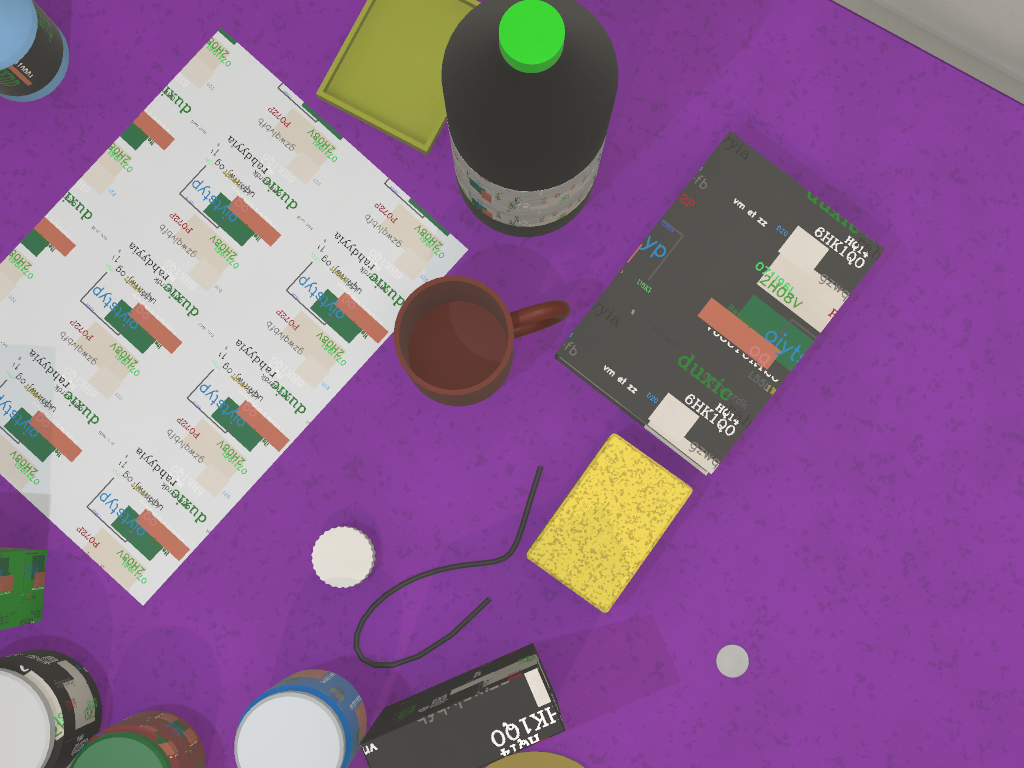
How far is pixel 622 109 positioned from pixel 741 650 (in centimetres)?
34.4

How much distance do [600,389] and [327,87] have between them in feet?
0.834

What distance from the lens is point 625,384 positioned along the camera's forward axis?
1.082 m

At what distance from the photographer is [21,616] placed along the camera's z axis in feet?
3.457

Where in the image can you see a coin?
(732, 660)

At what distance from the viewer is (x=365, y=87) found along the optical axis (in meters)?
1.124

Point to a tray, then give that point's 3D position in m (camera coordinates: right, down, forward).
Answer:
(396, 68), at (-0.072, -0.198, 1.125)

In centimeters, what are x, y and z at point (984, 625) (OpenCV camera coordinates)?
(29.0, 14.8, 110.2)

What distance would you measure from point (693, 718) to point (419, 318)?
0.974 feet

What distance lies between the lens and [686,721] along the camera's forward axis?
1.097 m

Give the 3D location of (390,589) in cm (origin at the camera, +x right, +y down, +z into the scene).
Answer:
(-7.4, 12.6, 110.0)

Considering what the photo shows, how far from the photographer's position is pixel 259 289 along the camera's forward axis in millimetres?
1117

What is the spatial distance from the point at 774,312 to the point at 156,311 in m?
0.381

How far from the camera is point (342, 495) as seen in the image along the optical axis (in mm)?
1108

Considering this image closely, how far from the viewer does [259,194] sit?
3.681 ft

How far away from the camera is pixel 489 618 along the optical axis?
3.615 ft
